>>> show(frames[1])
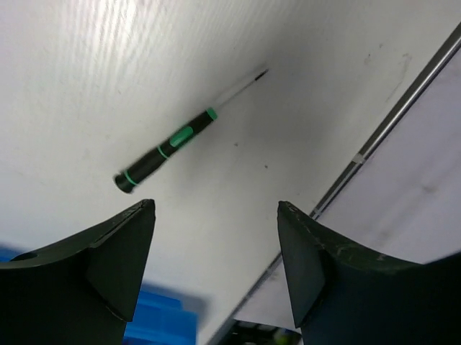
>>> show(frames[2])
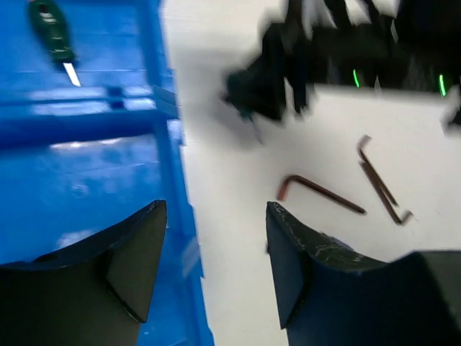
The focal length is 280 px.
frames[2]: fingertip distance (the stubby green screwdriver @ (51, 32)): 26.3 centimetres.
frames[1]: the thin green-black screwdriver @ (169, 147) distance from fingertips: 8.4 centimetres.
